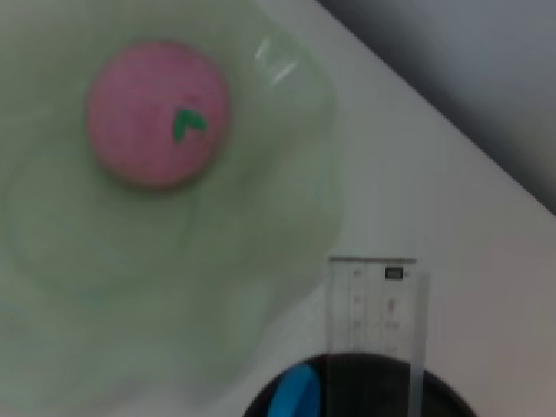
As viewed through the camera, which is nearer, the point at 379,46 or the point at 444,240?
the point at 444,240

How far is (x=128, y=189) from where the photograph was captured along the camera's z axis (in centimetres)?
40.7

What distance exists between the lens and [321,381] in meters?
0.274

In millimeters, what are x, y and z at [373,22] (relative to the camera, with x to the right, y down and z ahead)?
(52, -102, 477)

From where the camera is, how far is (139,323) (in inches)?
14.99

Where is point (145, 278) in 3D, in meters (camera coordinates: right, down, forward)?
(-0.060, 0.032, 0.390)

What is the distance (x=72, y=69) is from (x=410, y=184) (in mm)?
174

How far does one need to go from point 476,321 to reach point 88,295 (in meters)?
0.173

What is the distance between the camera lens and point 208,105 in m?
0.376

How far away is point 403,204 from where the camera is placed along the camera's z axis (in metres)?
0.419

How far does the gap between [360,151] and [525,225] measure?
0.277ft

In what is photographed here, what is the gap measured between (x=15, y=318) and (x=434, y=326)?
185mm

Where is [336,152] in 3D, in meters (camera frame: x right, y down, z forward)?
(0.025, -0.024, 0.371)

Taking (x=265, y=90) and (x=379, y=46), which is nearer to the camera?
(x=265, y=90)

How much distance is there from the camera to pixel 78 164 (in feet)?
1.347

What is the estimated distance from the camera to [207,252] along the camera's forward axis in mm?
396

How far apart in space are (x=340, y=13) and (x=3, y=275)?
241 millimetres

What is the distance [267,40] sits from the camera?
40.0 cm

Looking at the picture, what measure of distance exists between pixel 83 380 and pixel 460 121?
9.29 inches

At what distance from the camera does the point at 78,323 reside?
1.242ft
